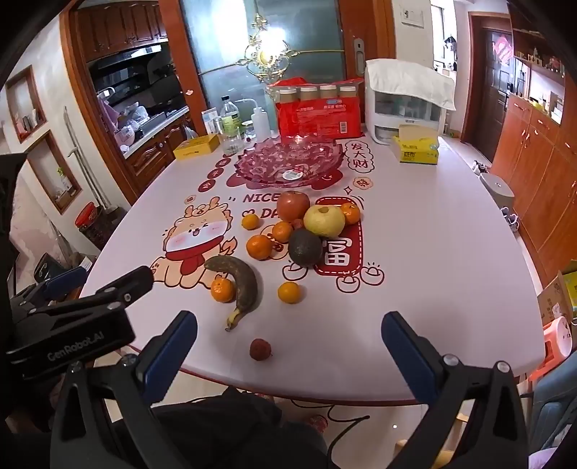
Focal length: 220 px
The z-distance from the camera to the point at (x=458, y=135) is 229.5 cm.
Of the point at (x=228, y=127) and the point at (x=433, y=216), the camera is farther from the point at (x=228, y=127).
The photo places the point at (x=448, y=225) at a depth of 39.1 cm.
From where the picture was taken, the point at (x=167, y=86) is about 165.1 cm away.
